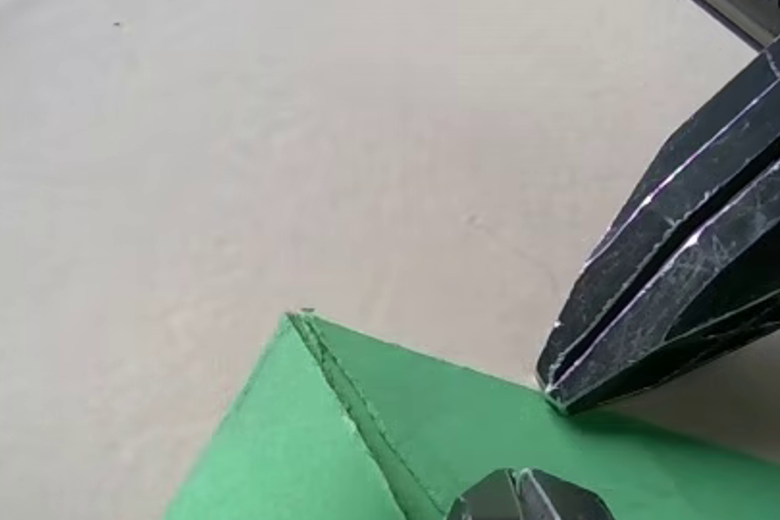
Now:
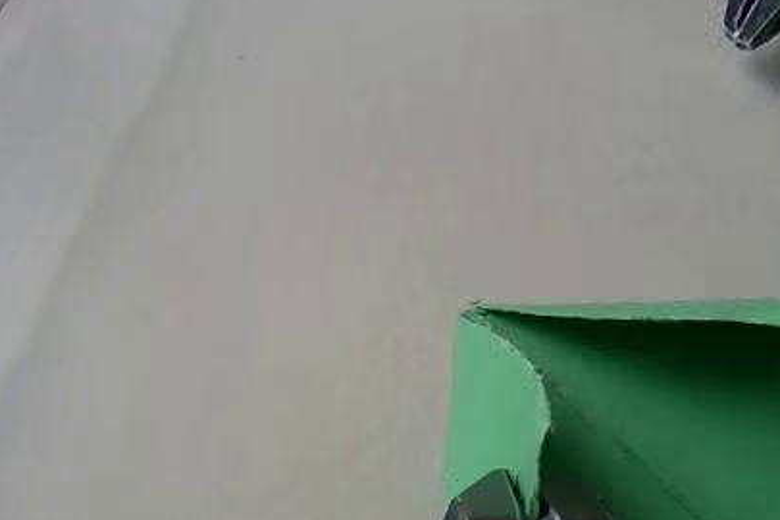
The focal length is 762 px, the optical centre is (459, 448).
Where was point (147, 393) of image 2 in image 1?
out of view
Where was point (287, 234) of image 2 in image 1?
[74, 257]
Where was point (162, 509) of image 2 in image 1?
out of view
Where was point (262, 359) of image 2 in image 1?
out of view
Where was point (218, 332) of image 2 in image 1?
out of view
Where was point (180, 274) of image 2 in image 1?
out of view
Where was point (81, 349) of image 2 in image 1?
out of view
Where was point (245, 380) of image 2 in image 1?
out of view
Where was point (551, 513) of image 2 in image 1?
on the gripper
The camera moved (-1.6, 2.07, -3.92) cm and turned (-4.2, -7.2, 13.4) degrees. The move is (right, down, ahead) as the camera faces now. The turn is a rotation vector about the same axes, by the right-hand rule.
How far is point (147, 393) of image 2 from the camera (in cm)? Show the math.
Match in image 1: out of view, so can't triangulate
Estimated depth ≈ 14.8 cm
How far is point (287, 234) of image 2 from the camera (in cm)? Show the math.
Match in image 1: (74, 257)
Lens distortion: small
With the camera's turn undone = (74, 257) rotated by (4.2, 7.2, -13.4) degrees = (144, 290)
Shift in x = 144 − 287 = -143 px
Pixels from centre = 144 − 459 = -315 px
Depth = (focal length × move right − pixels from centre × move ahead) / shift = (762 × (-1.6) − (-315) × (-3.92)) / (-143) = (-1219.2 − 1234.8) / (-143) = -2454 / (-143) = 17.2 cm
